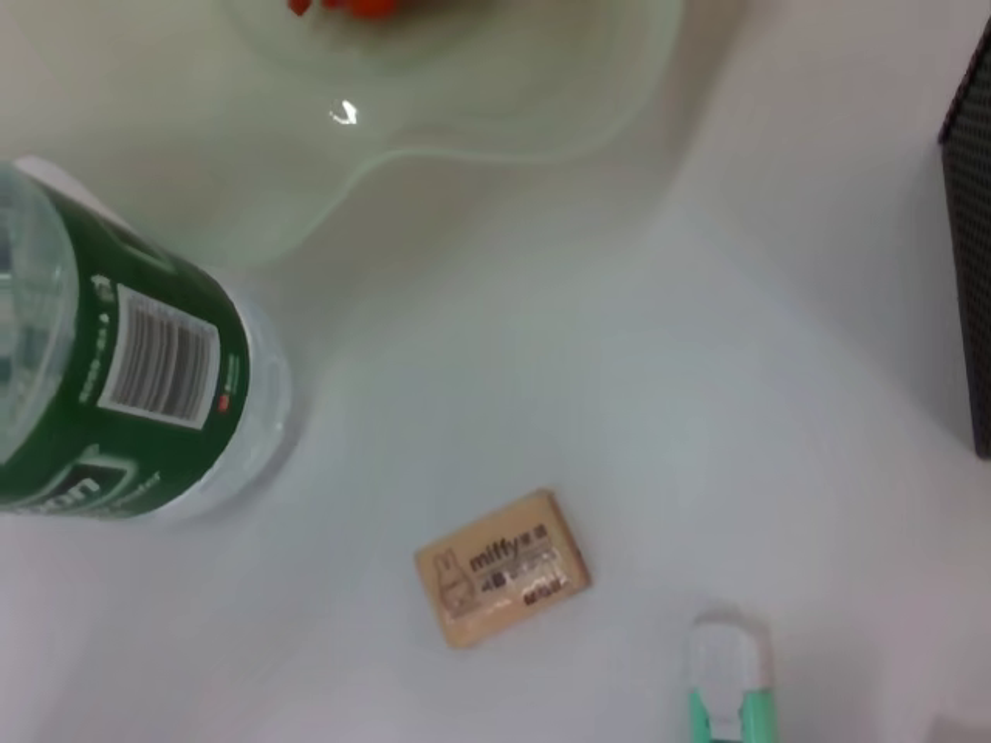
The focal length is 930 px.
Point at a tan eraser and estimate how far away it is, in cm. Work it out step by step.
Pixel: (500, 588)
Edge pixels: (432, 603), (571, 534)
Size in pixels = √((571 − 432)² + (603 − 534)²) = 155 px
Physical size ≈ 3.2 cm
Depth = focal length × physical size / size in pixels = 930 × 3.2 / 155 = 19.2 cm
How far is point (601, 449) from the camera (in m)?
0.204
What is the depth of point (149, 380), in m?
0.162
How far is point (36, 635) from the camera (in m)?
0.225
